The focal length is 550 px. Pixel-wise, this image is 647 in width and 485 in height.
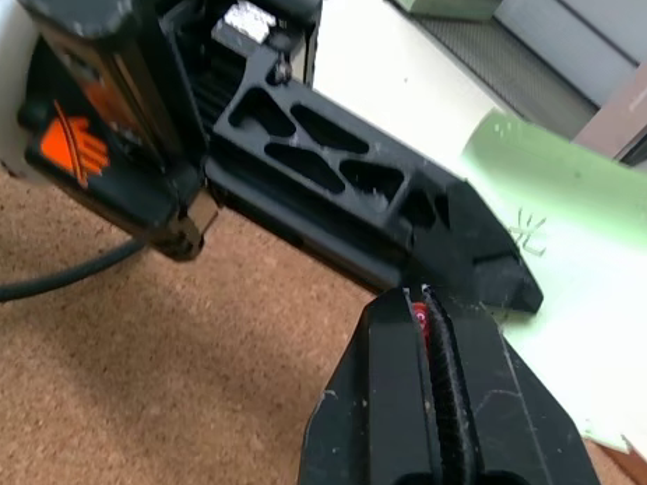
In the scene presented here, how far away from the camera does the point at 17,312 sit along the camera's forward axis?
0.612ft

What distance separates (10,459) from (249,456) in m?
0.07

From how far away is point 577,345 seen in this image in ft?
0.39

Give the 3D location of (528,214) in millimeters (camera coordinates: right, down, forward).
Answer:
(50, -7, 129)

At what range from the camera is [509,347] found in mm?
72

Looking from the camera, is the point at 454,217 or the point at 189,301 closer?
the point at 454,217

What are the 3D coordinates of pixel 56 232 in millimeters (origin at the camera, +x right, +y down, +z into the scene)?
(-101, -4, 214)

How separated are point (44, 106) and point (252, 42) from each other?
4.2 cm

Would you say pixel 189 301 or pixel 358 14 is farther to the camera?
pixel 358 14

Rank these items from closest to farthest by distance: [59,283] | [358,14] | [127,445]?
[127,445] < [59,283] < [358,14]

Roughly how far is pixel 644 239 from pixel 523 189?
0.03m

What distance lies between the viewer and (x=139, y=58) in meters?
0.08

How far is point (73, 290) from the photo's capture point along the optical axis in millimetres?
200

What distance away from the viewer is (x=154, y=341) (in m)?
0.20

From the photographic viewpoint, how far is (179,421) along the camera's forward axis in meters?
0.18

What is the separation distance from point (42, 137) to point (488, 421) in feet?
0.30

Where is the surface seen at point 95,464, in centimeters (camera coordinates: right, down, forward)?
(-6.7, 6.6, 16.4)

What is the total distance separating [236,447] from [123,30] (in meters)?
0.15

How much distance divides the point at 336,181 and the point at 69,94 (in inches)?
2.06

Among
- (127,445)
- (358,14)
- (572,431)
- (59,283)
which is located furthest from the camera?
(358,14)

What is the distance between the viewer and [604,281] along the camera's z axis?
0.411 feet

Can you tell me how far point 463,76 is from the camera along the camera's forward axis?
0.52m

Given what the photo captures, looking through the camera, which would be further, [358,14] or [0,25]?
[358,14]
